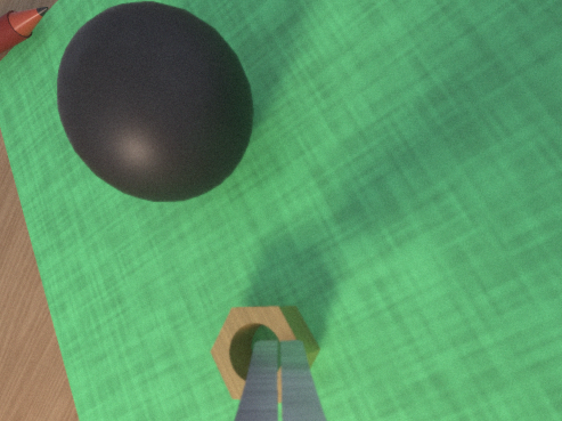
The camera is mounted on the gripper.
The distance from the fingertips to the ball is 82 millimetres.
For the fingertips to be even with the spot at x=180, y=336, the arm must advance 36 millimetres.
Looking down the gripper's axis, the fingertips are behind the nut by 19 millimetres.
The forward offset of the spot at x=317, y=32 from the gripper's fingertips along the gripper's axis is 93 millimetres.
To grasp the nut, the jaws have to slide left.
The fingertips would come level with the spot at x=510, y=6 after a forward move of 65 millimetres.
